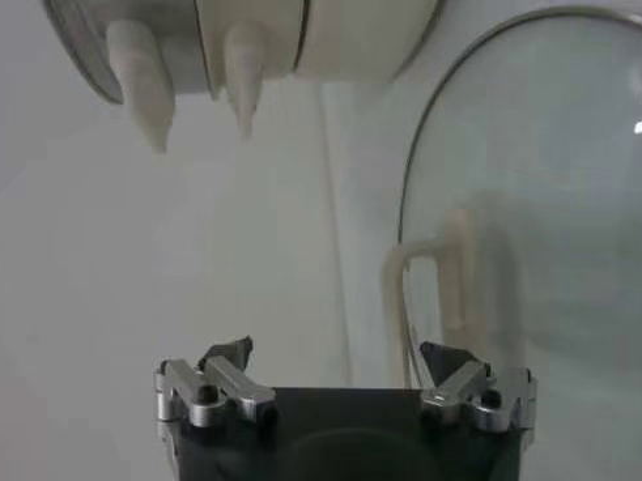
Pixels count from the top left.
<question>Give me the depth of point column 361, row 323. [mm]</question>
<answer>Depth: 534mm.</answer>
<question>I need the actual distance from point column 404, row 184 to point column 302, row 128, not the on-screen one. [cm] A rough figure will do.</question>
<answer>28cm or so.</answer>
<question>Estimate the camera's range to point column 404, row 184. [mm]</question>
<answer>Point column 404, row 184 sits about 352mm away.</answer>
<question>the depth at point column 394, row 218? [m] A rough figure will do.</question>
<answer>0.38m.</answer>
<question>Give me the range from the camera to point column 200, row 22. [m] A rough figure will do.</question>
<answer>Estimated at 0.23m.</answer>
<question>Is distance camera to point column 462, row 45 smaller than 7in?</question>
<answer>No</answer>
